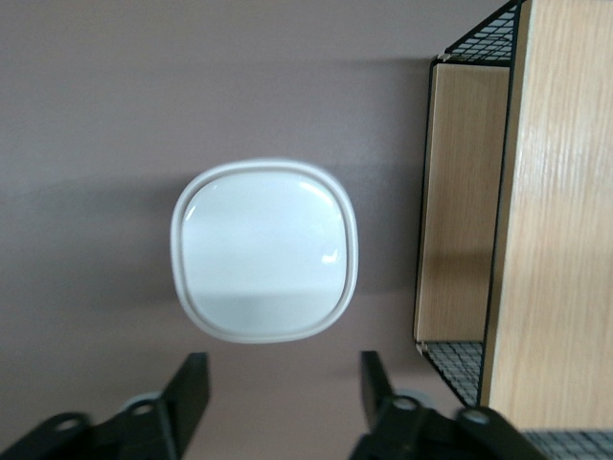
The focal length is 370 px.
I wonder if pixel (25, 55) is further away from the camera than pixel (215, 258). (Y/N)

Y

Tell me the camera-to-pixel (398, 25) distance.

Approximately 14.7in

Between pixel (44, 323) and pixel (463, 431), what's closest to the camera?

Pixel (463, 431)

